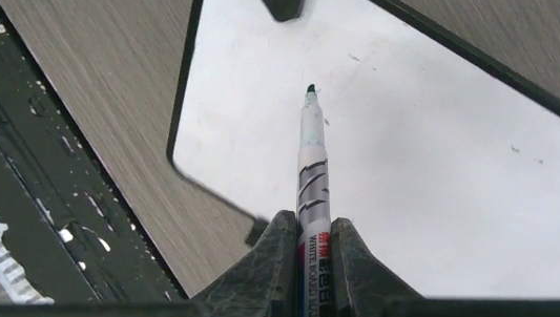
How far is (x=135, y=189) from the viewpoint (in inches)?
15.66

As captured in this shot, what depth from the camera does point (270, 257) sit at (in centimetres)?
10.4

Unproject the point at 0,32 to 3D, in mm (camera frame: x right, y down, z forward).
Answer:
(-230, -105, 400)

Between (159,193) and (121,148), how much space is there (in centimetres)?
4.9

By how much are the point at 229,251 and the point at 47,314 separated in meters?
0.364

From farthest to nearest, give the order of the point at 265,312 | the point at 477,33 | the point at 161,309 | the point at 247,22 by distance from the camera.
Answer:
1. the point at 477,33
2. the point at 247,22
3. the point at 265,312
4. the point at 161,309

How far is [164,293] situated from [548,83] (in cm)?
37.1

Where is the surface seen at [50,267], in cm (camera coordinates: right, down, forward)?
(-19.5, 9.4, 40.6)

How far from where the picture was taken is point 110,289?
0.404 metres

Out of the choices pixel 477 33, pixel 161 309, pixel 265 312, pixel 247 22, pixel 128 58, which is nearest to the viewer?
pixel 161 309

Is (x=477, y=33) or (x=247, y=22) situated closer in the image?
(x=247, y=22)

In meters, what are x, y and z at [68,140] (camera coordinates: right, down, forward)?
(-0.176, -0.015, 0.401)

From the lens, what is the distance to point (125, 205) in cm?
40.1

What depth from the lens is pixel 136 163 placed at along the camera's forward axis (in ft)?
1.300

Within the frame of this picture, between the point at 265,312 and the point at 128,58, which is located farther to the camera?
the point at 128,58

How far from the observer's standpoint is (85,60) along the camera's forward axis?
15.56 inches

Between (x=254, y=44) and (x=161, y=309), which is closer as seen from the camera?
(x=161, y=309)

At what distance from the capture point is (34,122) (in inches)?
15.84

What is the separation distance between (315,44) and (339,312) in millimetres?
174

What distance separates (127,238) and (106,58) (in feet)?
0.501

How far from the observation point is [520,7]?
0.355 meters

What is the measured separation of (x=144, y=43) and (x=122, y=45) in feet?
0.061

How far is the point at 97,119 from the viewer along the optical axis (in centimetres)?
39.7
